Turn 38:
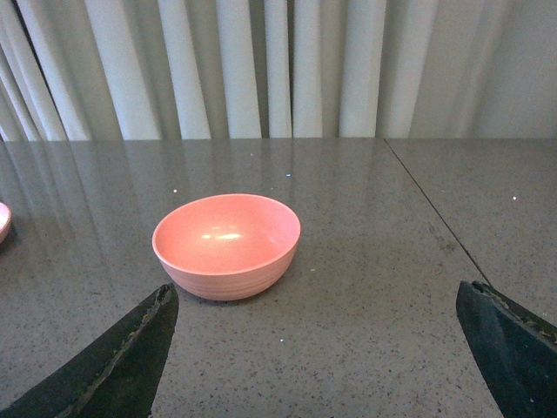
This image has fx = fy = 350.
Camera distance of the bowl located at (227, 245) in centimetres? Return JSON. {"result_cm": 39.0}
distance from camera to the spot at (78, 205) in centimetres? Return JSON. {"result_cm": 49.5}
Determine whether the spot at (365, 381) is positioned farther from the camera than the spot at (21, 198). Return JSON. {"result": false}
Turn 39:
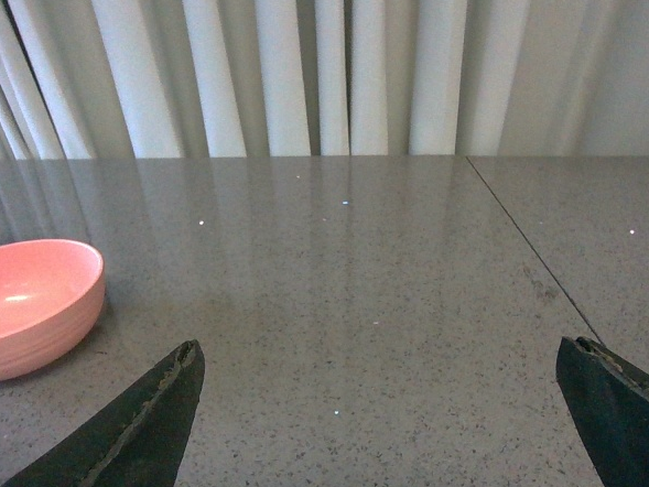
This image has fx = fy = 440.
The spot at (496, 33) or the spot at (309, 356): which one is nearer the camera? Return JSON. {"result": "spot at (309, 356)"}
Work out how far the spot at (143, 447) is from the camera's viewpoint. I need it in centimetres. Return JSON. {"result_cm": 7.4}
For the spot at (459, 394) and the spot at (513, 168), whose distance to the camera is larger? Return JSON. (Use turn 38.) {"result": "spot at (513, 168)"}
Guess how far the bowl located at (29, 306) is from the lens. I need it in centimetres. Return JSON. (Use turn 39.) {"result_cm": 36.9}
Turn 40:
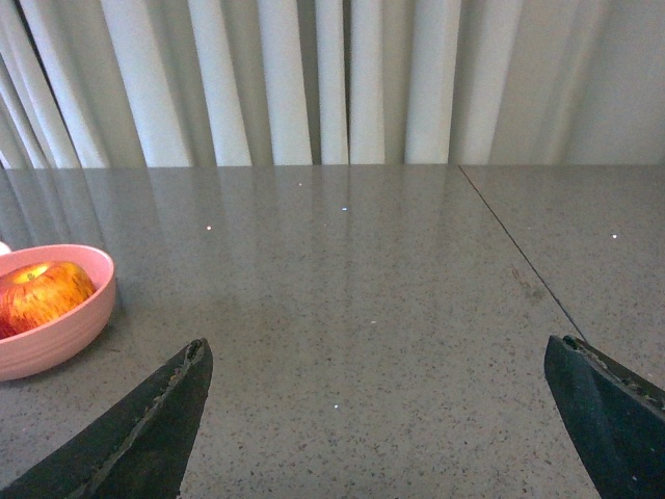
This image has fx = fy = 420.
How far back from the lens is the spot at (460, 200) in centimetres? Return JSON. {"result_cm": 57.8}
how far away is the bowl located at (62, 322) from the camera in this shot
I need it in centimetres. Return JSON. {"result_cm": 28.1}
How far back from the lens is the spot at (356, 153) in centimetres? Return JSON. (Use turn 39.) {"result_cm": 72.5}
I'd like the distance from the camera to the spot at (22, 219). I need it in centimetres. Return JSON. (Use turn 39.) {"result_cm": 55.3}
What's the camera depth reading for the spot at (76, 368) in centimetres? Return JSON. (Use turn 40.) {"result_cm": 31.6}
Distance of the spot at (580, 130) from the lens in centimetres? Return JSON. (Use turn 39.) {"result_cm": 72.2}
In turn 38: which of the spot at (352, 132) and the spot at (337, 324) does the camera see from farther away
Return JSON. {"result": "spot at (352, 132)"}
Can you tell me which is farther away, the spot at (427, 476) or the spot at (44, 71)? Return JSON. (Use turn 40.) {"result": "spot at (44, 71)"}
